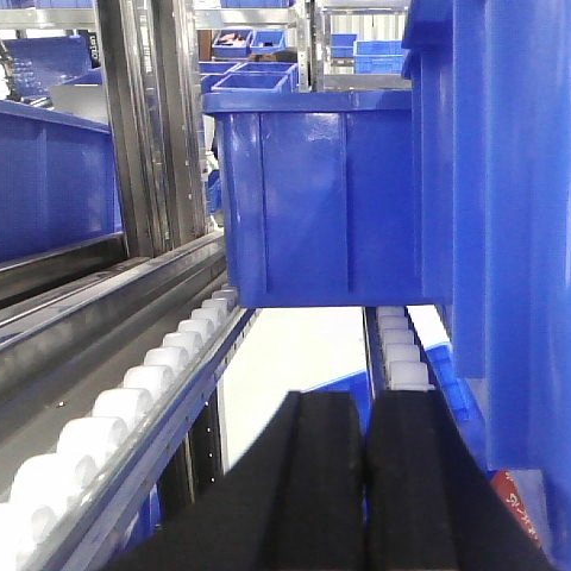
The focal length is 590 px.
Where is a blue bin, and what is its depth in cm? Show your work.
Position in the image: (320, 201)
Edges: (306, 94), (324, 304)
Size in pixels = sqrt((324 - 306)**2 + (304 - 94)**2) = 211 px
Actual size ~ 18.1 cm
Distance from the camera = focal length * actual size / size in pixels = 590 * 18.1 / 211 = 50.6 cm
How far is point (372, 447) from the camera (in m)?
0.092
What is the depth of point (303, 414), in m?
0.104
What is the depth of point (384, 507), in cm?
7.8
